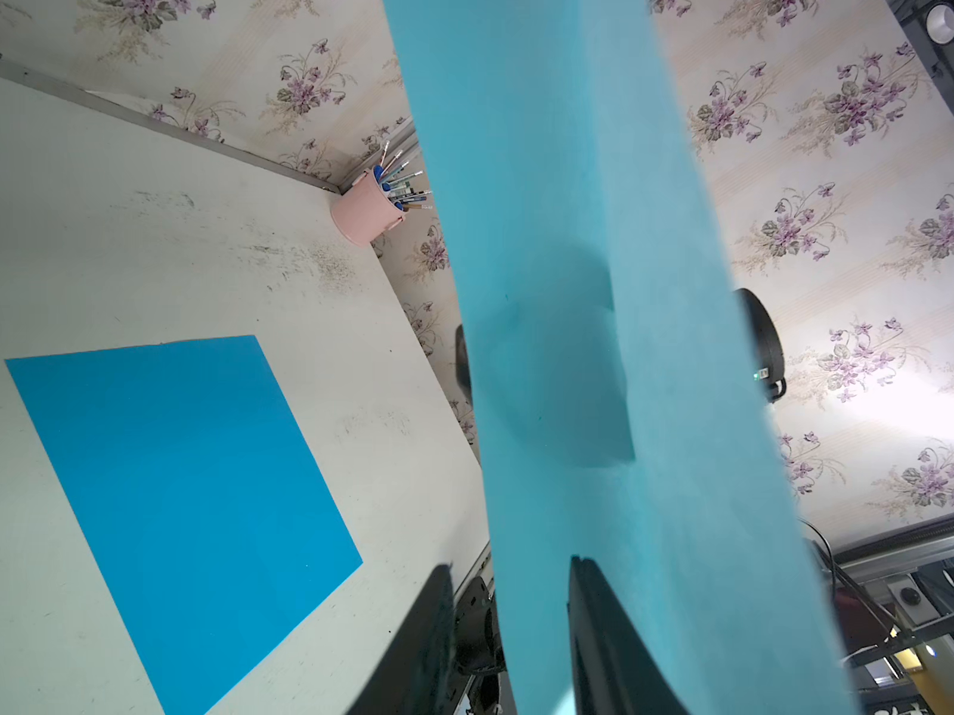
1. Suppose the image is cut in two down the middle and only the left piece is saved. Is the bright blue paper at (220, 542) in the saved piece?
yes
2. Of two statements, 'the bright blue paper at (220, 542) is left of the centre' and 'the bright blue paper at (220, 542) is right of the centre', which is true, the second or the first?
the first
